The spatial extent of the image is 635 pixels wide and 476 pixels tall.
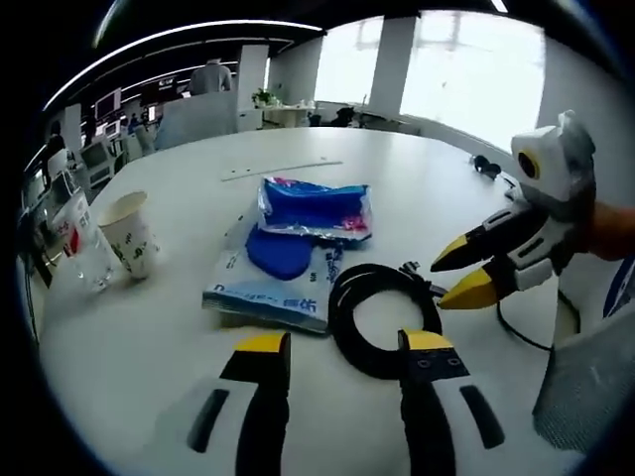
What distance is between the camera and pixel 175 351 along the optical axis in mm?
116

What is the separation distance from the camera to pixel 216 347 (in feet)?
0.432

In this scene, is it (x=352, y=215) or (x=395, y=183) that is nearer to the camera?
(x=352, y=215)

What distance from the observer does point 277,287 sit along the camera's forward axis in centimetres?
18.5

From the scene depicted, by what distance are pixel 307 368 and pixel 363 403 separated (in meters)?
0.049

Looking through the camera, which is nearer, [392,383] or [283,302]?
[392,383]

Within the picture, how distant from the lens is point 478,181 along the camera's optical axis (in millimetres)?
647

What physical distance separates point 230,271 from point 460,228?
35.8 cm

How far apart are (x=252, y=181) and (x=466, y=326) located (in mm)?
405

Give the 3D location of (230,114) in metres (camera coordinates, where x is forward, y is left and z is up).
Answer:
(0.914, 0.607, 0.739)

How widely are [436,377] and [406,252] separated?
20.1 centimetres

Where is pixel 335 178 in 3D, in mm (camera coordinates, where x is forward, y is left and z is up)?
(413, 3, 133)

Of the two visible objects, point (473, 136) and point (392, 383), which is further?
point (473, 136)

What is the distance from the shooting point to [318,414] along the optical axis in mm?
107

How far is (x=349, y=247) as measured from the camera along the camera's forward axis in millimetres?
249

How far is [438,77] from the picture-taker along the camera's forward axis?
1.697 meters

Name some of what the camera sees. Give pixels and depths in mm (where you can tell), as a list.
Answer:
- thin cord (519, 334)
- plastic bottle (74, 243)
- shiny blue packet (312, 207): 249 mm
- paper cup (128, 232)
- flat blue-and-white pack (262, 287): 179 mm
- coiled black cable (341, 317)

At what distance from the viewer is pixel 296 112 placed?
9.937 feet
